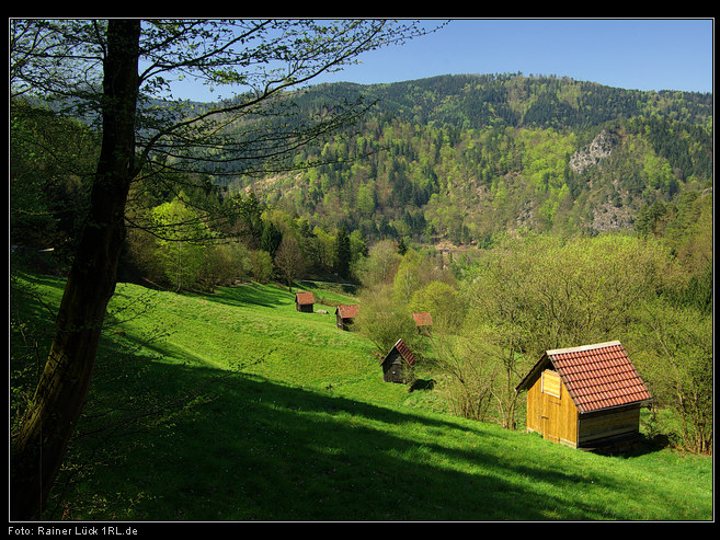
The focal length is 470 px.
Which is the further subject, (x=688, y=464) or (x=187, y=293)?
(x=187, y=293)

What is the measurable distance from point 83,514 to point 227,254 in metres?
51.4

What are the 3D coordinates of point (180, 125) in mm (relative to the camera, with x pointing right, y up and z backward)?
(-2027, 1631, -5276)

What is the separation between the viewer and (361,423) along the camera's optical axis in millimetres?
13727

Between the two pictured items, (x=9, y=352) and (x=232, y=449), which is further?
(x=232, y=449)

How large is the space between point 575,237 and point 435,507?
3159 centimetres

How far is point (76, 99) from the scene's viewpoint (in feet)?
16.4

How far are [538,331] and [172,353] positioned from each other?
761 inches

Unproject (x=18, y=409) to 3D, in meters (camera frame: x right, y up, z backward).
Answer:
(-3.77, -1.53, -5.16)

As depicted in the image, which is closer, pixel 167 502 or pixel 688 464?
pixel 167 502

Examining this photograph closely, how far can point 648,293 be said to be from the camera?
31388 mm

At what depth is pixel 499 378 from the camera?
1026 inches

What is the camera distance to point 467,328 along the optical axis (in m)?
28.4

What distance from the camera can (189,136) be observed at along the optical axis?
5436mm

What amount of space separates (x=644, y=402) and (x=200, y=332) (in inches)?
1115

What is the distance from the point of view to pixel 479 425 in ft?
57.8

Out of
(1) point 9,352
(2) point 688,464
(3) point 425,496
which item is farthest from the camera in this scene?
(2) point 688,464

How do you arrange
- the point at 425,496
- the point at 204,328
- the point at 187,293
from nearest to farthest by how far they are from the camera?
the point at 425,496, the point at 204,328, the point at 187,293

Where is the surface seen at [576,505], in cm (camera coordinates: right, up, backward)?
(443, -482, -954)

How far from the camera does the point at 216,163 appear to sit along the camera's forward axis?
18.7ft

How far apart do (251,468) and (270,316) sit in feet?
130

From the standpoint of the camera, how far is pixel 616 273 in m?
30.7

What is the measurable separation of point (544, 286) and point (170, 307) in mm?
28588
